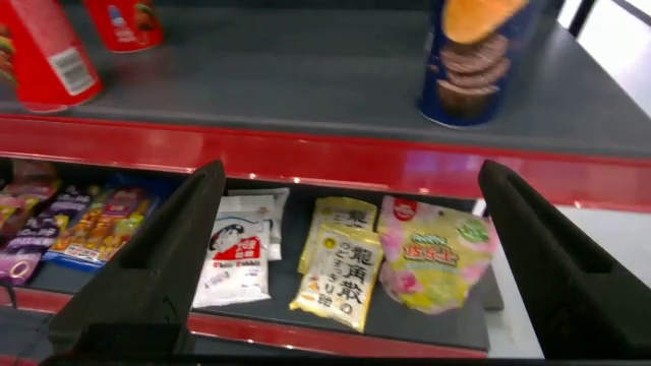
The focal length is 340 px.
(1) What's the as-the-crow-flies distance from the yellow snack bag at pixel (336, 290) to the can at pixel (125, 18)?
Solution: 19.8 in
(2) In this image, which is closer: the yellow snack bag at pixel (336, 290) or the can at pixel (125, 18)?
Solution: the can
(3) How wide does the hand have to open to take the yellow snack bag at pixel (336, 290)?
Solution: 4.7 in
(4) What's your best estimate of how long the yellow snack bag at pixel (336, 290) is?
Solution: 7.5 in
